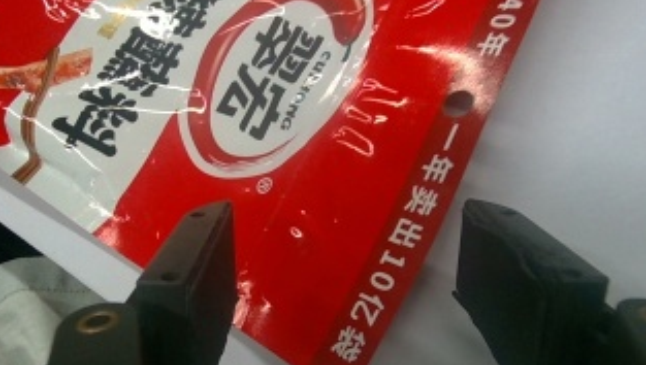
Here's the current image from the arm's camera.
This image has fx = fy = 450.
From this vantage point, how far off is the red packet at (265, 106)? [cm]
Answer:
Depth: 14.8 cm.
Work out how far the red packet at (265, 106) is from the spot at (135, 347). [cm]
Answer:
They're about 10.2 cm apart.
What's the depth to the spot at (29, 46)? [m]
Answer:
About 0.170 m.
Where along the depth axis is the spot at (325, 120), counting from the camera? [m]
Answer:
0.136 m or so.
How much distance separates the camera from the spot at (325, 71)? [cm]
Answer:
I'd estimate 14.4 cm.
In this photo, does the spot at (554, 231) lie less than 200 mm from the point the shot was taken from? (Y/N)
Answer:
Y
